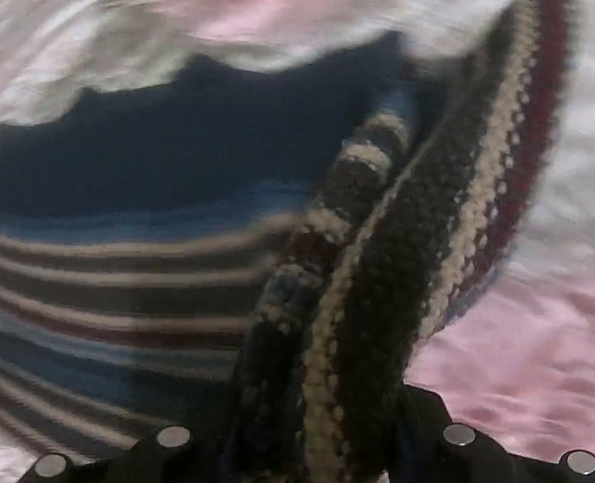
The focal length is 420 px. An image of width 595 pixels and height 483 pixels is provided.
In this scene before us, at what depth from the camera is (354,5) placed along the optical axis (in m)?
0.233

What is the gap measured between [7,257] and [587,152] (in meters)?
0.406

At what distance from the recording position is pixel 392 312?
9.0 centimetres

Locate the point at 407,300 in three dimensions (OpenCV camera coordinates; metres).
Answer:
(0.025, 0.013, 0.090)

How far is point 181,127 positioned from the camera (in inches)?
10.14

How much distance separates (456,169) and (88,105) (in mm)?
307

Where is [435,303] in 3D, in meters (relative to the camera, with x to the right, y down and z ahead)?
(0.032, 0.014, 0.092)

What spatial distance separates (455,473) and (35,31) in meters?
0.528

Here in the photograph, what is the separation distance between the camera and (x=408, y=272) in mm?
92

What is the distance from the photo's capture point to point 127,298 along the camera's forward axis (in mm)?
237

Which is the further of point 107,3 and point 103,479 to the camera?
point 107,3

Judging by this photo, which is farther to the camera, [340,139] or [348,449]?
[340,139]

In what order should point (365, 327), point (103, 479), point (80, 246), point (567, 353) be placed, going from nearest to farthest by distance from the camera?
point (103, 479) < point (365, 327) < point (567, 353) < point (80, 246)

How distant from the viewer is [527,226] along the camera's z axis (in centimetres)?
17.2

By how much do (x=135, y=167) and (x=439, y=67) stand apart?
0.650ft

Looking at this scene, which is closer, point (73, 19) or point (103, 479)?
point (103, 479)

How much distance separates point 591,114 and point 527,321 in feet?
0.365

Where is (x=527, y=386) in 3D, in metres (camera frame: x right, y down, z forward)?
(0.101, 0.064, 0.157)

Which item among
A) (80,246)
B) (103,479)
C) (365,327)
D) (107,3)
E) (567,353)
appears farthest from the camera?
(107,3)

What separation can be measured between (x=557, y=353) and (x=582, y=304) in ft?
0.080

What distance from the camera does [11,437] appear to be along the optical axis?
24.9 cm

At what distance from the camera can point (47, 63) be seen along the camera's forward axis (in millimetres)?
338

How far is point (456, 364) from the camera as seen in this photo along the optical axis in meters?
0.173
